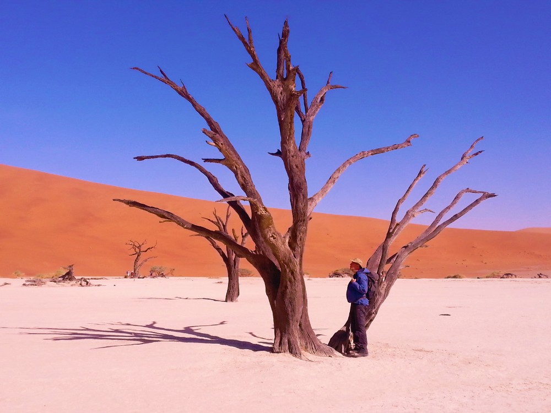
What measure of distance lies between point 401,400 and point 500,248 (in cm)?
6380

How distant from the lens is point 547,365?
6387mm

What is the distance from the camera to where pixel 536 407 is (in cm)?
453

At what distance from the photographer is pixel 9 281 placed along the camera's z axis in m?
23.3

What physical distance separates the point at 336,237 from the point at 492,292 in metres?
47.0

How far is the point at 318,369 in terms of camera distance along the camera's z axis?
19.2 ft

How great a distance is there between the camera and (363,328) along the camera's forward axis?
22.1 ft

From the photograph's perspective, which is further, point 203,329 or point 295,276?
point 203,329

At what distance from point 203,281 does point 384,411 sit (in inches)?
921

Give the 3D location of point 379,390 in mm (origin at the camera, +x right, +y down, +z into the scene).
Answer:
(1073, 1895, 5035)

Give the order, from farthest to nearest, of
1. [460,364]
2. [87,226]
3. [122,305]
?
1. [87,226]
2. [122,305]
3. [460,364]

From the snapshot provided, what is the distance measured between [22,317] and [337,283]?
1763 cm

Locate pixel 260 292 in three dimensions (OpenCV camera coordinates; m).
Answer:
(-0.64, 3.59, 20.55)

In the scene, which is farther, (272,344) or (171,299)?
(171,299)

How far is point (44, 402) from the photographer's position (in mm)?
4438

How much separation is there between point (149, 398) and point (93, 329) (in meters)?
4.95

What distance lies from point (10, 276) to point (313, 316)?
25492 mm

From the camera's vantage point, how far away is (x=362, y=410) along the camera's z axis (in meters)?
4.33

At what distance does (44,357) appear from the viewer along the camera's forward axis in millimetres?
6348

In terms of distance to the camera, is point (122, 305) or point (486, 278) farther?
point (486, 278)

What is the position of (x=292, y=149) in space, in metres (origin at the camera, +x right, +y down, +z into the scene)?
(0.22, -0.74, 6.35)

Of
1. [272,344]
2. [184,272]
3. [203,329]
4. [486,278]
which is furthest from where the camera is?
[184,272]

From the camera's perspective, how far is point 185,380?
17.3 feet
